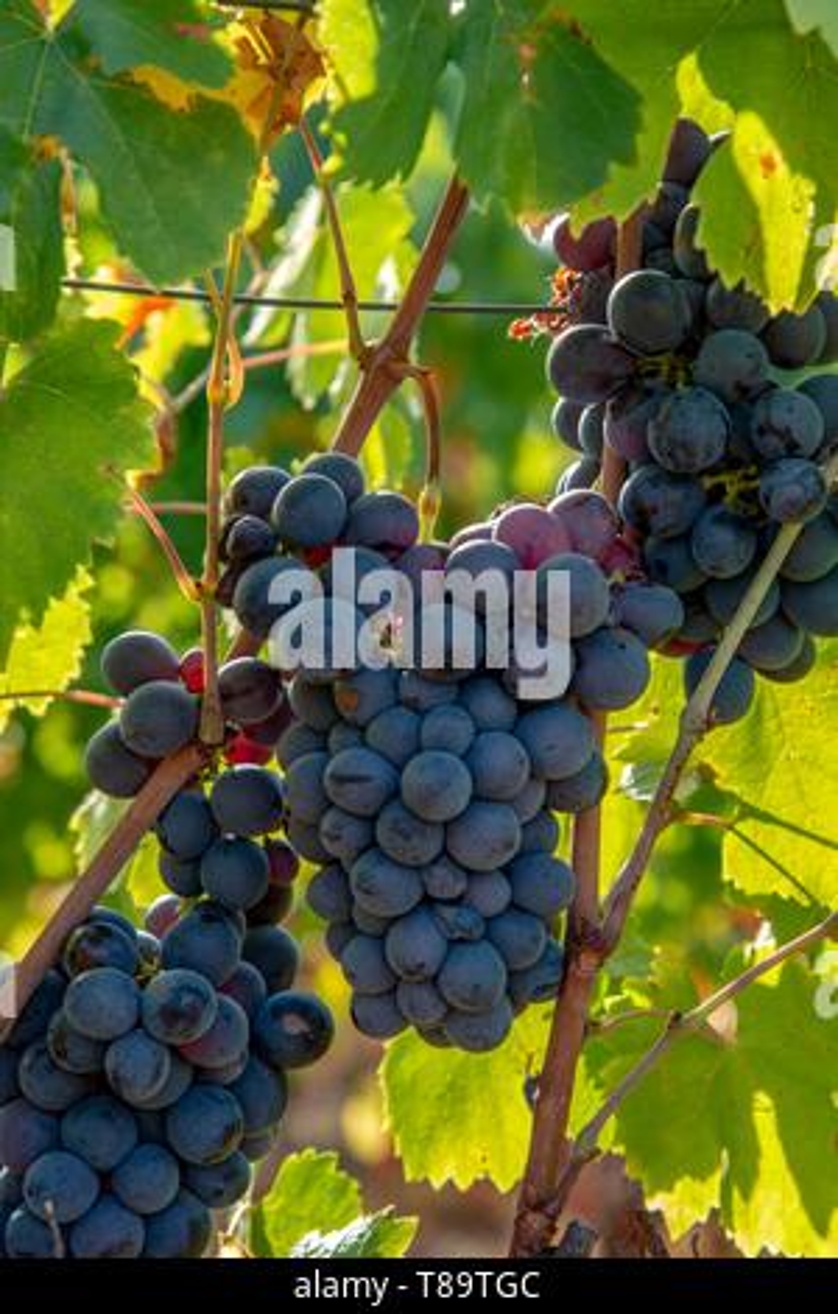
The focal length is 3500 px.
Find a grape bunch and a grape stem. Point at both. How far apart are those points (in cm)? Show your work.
Grape bunch: pixel (442, 745), depth ≈ 80.5 cm
Grape stem: pixel (579, 940), depth ≈ 85.4 cm
Gap across the image ≈ 5.9 cm
Depth gap = 85.4 - 80.5 = 4.9 cm
Distance = √(gap across the image² + depth gap²) = √(5.9² + 4.9²) = 7.7 cm
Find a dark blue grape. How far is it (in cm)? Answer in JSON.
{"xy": [688, 431], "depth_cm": 84.6}
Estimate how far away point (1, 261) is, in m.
0.846
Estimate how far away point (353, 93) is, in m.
0.853
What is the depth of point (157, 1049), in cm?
81.8
